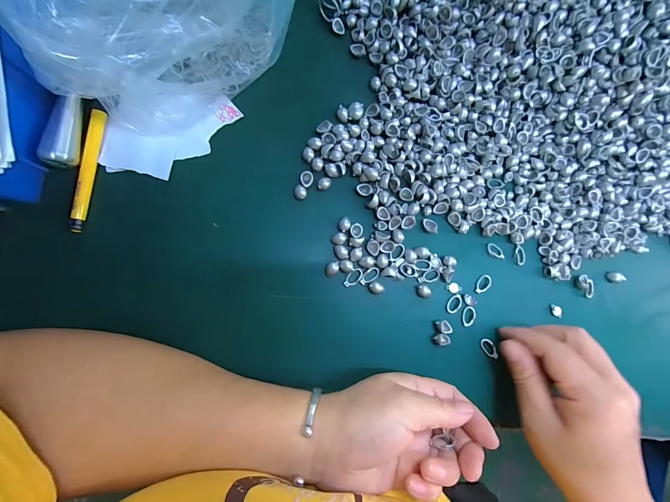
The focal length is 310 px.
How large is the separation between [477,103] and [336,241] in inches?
6.69

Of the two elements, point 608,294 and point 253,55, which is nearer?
point 253,55

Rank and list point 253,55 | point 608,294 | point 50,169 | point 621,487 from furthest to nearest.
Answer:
point 608,294
point 253,55
point 50,169
point 621,487

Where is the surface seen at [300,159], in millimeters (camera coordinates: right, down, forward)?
(-28, -74, 252)

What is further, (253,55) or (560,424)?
(253,55)

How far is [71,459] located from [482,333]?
28.0 cm

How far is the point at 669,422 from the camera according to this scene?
0.919ft

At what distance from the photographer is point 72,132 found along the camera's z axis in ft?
0.71

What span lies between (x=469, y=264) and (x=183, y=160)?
24.6 cm

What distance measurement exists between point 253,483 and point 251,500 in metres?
0.01

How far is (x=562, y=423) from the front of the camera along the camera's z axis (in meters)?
0.20

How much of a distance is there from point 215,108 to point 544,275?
31.0 centimetres

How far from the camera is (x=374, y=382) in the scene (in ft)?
0.67

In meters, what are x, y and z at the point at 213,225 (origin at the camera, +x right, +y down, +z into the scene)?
(-0.094, -0.020, 0.242)

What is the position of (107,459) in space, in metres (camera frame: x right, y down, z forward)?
(-0.120, 0.110, 0.164)

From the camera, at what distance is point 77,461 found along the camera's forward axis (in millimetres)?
160

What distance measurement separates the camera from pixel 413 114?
0.863ft

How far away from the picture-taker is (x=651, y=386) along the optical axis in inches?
11.21

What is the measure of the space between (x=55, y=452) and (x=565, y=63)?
431 mm

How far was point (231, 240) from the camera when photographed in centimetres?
24.3

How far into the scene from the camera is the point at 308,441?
18.6 centimetres

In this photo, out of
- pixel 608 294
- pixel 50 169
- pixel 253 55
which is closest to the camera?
pixel 50 169

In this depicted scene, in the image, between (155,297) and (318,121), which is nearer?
(155,297)
